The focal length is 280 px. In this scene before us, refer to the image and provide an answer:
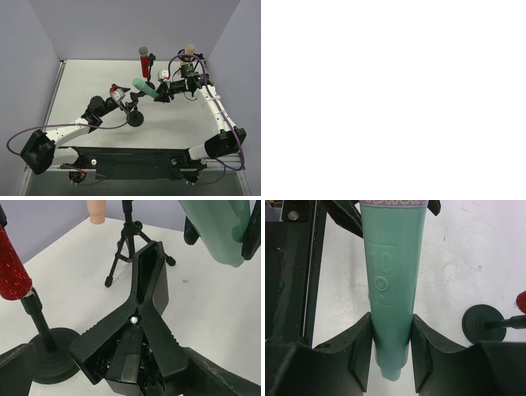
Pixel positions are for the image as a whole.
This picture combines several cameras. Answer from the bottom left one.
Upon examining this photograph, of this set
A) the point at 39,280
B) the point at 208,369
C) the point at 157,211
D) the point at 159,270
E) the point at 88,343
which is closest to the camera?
the point at 208,369

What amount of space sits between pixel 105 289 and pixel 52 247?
24.3 cm

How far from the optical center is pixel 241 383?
0.094 m

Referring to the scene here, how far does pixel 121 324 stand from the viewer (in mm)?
139

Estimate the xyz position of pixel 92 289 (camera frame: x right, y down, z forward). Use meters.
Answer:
(-0.080, -0.016, 0.589)

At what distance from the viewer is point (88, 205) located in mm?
465

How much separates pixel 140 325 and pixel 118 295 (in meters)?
0.430

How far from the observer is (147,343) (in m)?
0.133

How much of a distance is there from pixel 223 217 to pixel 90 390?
332mm

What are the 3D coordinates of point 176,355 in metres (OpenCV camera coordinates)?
(0.020, 0.025, 0.123)

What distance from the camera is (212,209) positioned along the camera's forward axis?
5.43 inches

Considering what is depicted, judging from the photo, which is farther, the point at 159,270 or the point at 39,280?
the point at 39,280

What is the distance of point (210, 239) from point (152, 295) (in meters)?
0.056

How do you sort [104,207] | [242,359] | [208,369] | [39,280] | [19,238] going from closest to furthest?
[208,369]
[242,359]
[104,207]
[39,280]
[19,238]

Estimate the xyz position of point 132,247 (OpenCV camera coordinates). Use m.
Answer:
(0.004, -0.106, 0.610)

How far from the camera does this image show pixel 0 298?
0.596 metres

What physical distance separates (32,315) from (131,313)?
28.2cm

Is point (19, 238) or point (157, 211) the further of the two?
point (157, 211)

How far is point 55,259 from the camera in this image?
694 millimetres

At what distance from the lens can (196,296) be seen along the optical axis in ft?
1.787

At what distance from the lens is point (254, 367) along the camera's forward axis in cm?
41.7

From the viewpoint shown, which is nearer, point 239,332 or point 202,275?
point 239,332

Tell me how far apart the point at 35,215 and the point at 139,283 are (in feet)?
2.106
